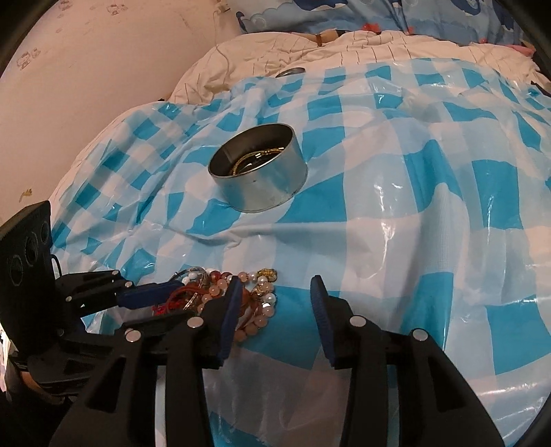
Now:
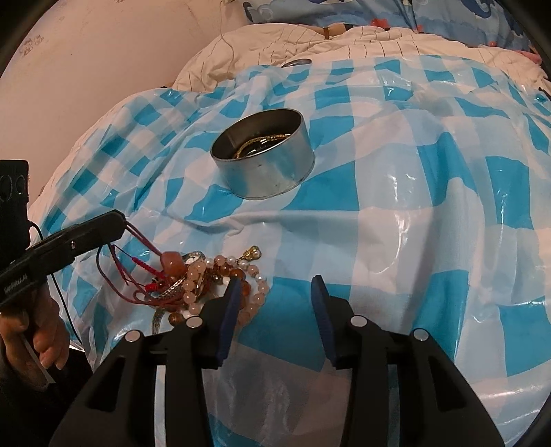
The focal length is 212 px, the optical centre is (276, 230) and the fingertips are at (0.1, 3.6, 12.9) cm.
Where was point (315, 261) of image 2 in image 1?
[309, 269]
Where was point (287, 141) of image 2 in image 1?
[280, 156]
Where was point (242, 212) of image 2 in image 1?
[240, 225]
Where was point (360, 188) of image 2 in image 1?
[348, 200]
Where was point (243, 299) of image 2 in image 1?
[244, 306]
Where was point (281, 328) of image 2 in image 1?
[278, 332]
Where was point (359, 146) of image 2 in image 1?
[349, 157]
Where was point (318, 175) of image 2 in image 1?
[311, 187]
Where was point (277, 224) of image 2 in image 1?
[272, 236]
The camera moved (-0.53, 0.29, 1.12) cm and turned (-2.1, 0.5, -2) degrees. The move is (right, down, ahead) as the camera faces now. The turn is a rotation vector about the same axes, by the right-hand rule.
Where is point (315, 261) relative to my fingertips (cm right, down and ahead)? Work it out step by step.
Match in image 1: (309, 269)
Lens distortion: small
With the camera's turn undone = (309, 269) rotated by (2.1, -0.5, 2) degrees = (306, 262)
Disparity in x = 306 - 315 = -9 px, too small to triangulate
Depth by eye ≈ 13.7 cm
Right of the camera = (x - centre x) × depth / focal length = (315 - 276) × 13.7 / 212 = 2.5 cm
Down from the camera = (y - centre y) × depth / focal length = (261 - 230) × 13.7 / 212 = 2.0 cm
Offset = (right, down, depth) - fingertips = (2.5, 2.0, 13.7) - (0.1, 3.6, 12.9) = (2.4, -1.6, 0.8) cm
Between the fingers? maybe
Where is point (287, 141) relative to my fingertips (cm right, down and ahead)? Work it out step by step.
Match in image 1: (280, 156)
Lens distortion: small
With the camera's turn undone = (280, 156) rotated by (2.1, -0.5, 2) degrees = (281, 147)
Disparity in x = 281 - 287 = -6 px, too small to triangulate
Depth by eye ≈ 16.4 cm
Right of the camera ≈ 0.9 cm
Down from the camera ≈ -7.4 cm
Offset = (right, down, depth) - fingertips = (0.9, -7.4, 16.4) - (0.1, 3.6, 12.9) = (0.8, -11.0, 3.5) cm
Between the fingers? no
